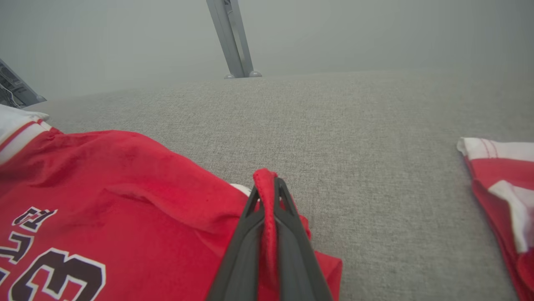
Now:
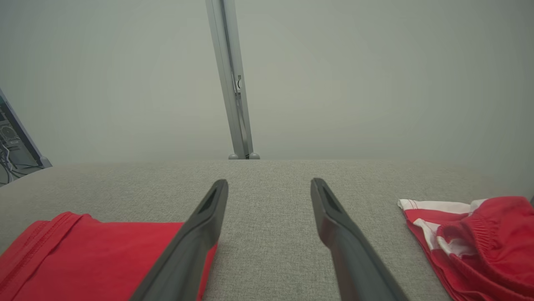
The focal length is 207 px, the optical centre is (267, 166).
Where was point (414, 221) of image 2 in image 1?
[492, 187]
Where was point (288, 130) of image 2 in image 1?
[297, 34]
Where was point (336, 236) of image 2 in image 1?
on the gripper
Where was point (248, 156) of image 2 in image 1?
[247, 75]
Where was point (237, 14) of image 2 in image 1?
out of view
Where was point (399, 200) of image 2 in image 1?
[462, 140]
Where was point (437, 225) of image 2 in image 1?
[531, 196]
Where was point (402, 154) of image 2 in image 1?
[460, 63]
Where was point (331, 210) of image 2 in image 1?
on the gripper
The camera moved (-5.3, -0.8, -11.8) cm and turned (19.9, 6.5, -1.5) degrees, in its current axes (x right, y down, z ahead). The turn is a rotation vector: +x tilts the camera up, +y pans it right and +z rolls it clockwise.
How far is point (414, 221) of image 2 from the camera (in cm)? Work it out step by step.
Match in image 1: (492, 187)
Lens distortion: too large to triangulate
Depth by eye ≈ 23.5 cm
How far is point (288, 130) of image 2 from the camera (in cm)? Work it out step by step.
Match in image 1: (297, 34)
Lens distortion: small
Without the rotation = (297, 34) rotated by (-19.9, -6.5, 1.5) degrees = (273, 121)
Parallax in x = 273 − 288 = -15 px
Pixels from centre = 273 − 267 = 6 px
Depth = (focal length × move right − pixels from centre × move ahead) / parallax = (207 × (-5.3) − 6 × (-11.8)) / (-15) = (-1097.1 − (-70.8)) / (-15) = -1026.3 / (-15) = 68.4 cm
